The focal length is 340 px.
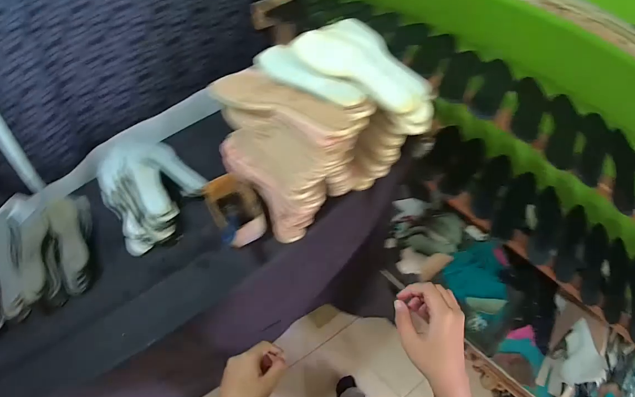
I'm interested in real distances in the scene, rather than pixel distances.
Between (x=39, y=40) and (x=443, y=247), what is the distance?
1.159m

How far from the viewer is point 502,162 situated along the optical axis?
0.820 metres

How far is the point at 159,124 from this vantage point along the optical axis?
0.889m

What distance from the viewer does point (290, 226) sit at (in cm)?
61.5

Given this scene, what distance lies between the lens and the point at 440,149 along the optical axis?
2.724 ft

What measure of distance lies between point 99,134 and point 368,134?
741 millimetres

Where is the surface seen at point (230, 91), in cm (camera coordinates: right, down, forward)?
(-14.9, -18.1, 54.9)

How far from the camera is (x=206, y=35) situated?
873 mm

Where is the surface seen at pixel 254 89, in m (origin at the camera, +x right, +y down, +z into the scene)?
(-0.104, -0.180, 0.541)

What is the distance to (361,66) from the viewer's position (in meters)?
0.541

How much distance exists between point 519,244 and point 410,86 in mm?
392

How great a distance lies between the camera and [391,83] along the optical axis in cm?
52.8

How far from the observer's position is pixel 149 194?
61.0 centimetres

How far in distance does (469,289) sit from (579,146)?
0.460 metres

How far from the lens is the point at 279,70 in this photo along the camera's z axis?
55.3 cm

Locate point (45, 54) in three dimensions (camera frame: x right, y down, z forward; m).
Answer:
(-0.663, -0.323, 0.577)
